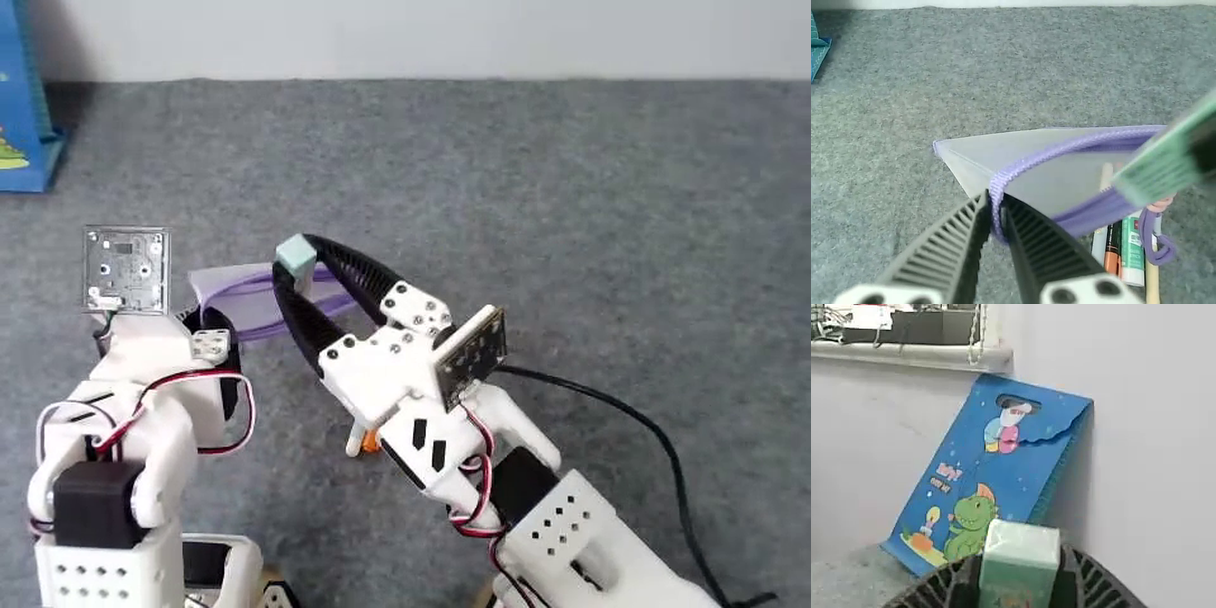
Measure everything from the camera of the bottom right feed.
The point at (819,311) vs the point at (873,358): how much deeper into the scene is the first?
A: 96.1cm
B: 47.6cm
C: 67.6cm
B

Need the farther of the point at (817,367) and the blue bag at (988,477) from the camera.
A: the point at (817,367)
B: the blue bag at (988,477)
A

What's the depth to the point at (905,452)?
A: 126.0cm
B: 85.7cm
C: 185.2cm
B

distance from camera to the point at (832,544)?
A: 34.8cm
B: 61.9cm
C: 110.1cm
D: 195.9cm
C

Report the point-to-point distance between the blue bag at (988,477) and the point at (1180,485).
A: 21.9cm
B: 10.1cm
A

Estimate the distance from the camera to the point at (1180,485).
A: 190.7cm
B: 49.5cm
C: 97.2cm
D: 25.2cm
B

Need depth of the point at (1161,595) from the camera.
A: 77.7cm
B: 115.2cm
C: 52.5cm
C

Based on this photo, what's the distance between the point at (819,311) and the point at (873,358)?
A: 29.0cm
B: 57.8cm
B

